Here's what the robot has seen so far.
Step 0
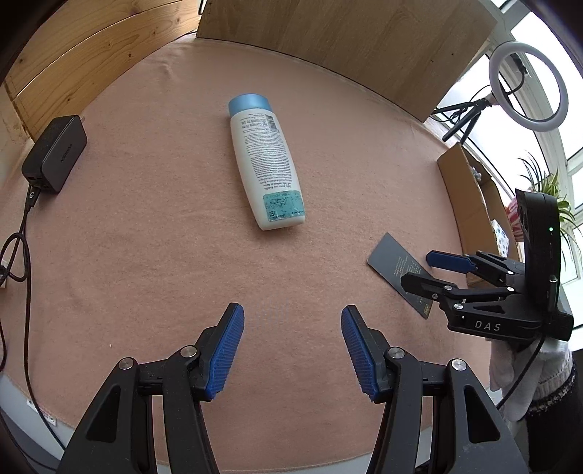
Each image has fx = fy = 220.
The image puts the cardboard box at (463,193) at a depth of 280 millimetres.
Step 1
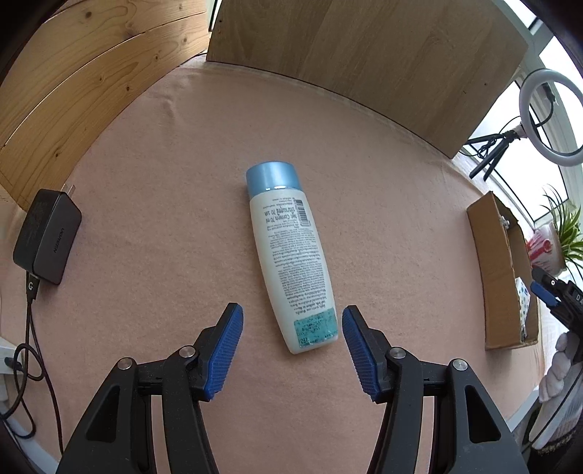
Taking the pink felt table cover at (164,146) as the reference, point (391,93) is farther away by 129 millimetres.
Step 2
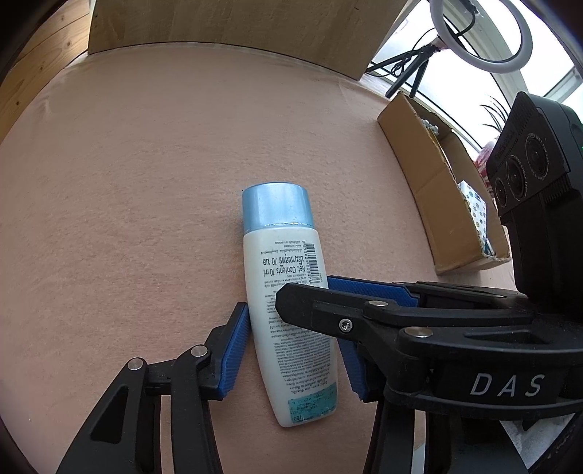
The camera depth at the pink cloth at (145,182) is 128 millimetres.
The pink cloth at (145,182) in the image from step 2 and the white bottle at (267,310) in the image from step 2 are 121 millimetres apart.
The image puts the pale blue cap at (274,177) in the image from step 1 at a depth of 164 millimetres.
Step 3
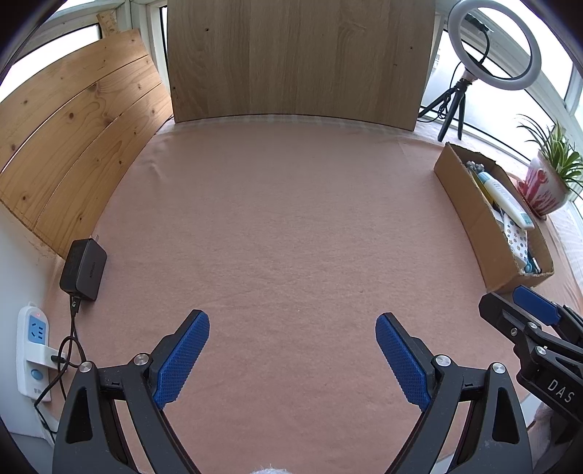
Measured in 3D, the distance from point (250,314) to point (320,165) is 229 millimetres.
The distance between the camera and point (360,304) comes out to 204 millimetres.
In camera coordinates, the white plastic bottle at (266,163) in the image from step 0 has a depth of 160 millimetres.
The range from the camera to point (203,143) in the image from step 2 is 157 millimetres.
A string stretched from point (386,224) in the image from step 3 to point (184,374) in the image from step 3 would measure 257 millimetres.
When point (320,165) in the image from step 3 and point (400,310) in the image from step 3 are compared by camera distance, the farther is point (320,165) in the image from step 3.
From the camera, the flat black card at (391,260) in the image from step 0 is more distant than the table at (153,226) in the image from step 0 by 66 millimetres.
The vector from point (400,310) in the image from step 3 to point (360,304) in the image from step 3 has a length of 44 millimetres.
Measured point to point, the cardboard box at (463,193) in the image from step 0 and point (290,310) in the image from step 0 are 334 millimetres apart.
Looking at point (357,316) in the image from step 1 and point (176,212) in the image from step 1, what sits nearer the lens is point (357,316) in the image from step 1.
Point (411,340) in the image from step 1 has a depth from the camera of 179 millimetres.
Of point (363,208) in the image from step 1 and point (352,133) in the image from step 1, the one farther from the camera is point (352,133) in the image from step 1.
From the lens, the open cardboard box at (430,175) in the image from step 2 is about 211 millimetres away.
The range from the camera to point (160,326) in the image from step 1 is 126 millimetres.
